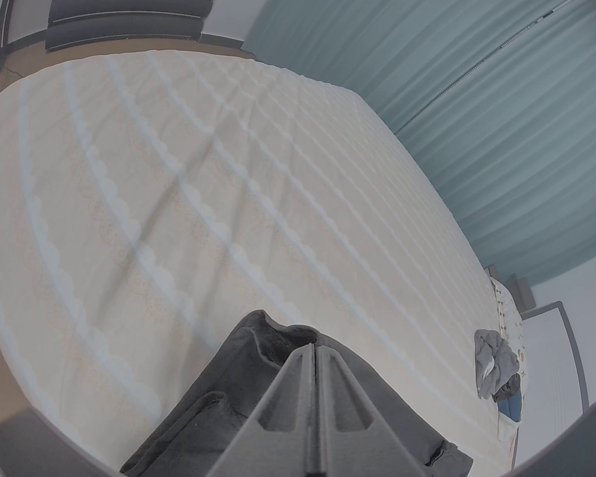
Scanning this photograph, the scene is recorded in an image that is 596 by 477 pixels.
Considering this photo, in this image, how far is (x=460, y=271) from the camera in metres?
0.65

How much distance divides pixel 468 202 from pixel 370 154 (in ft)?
3.73

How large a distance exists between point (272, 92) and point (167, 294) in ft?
1.61

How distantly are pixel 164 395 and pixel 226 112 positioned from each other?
1.268 feet

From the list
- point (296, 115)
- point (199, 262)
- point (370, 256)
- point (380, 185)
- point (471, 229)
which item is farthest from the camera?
point (471, 229)

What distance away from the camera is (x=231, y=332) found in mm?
177

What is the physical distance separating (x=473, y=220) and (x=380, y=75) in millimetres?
1231

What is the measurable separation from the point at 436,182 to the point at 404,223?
1.08 meters

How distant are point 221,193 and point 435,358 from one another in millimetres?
478

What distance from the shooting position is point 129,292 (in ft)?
0.47

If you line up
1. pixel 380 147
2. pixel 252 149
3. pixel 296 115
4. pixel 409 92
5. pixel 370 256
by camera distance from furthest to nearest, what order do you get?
1. pixel 409 92
2. pixel 380 147
3. pixel 296 115
4. pixel 370 256
5. pixel 252 149

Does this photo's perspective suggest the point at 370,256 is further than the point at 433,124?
No

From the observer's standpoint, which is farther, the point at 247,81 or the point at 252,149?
the point at 247,81

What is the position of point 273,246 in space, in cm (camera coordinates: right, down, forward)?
(-3.0, 0.9, 24.7)

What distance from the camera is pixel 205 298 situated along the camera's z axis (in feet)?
0.58

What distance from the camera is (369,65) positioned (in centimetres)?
113.6

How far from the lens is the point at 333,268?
28.5 centimetres

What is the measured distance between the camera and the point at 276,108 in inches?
16.11

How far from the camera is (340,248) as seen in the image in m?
0.31

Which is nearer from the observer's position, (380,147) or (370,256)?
(370,256)

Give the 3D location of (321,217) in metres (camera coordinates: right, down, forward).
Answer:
(0.036, -0.034, 0.319)

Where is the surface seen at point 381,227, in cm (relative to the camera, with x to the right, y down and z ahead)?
(17.6, -2.4, 41.5)

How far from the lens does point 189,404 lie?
0.387 feet
